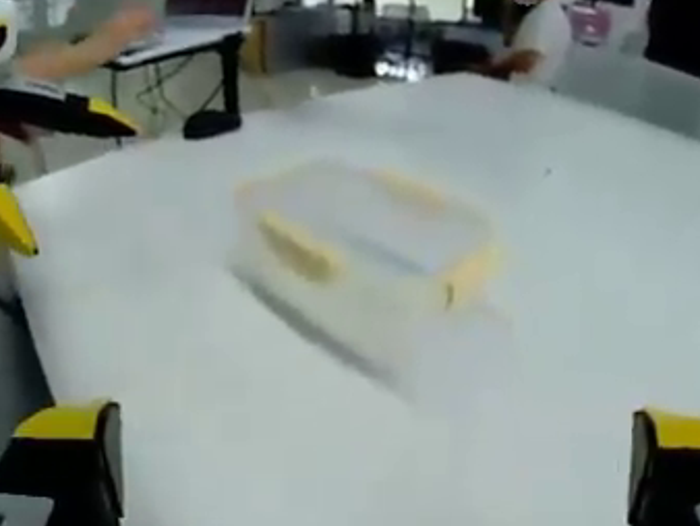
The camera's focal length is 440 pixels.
Query: From where this photo was taken, how far away is point (73, 348), in cm?
Result: Approximately 26.5 cm.
Query: Tell me the distance between the camera and point (562, 210). Use cm.
Result: Approximately 44.6 cm.
Query: What's the camera depth reading for point (427, 139), in cm?
Result: Approximately 62.8 cm.
